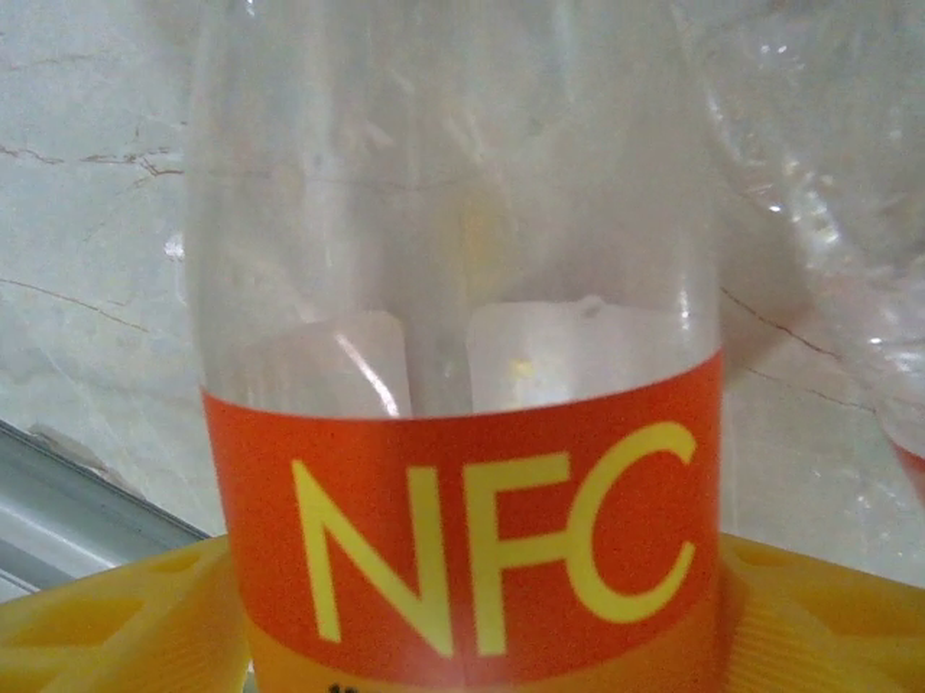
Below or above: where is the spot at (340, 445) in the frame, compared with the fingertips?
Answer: The spot at (340, 445) appears above the fingertips in the frame.
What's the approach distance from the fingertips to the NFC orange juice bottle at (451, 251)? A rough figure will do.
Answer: Still 2 centimetres.
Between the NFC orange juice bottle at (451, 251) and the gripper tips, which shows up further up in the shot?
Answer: In the shot, the NFC orange juice bottle at (451, 251) appears further up.
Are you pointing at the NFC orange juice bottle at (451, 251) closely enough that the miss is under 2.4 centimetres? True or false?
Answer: False.
